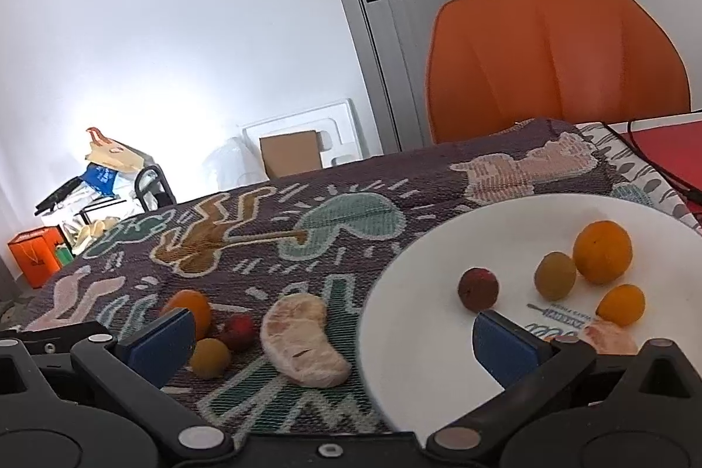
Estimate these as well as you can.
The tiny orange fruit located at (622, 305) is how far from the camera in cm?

roughly 19.0 cm

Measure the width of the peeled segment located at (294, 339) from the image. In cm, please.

roughly 3.8 cm

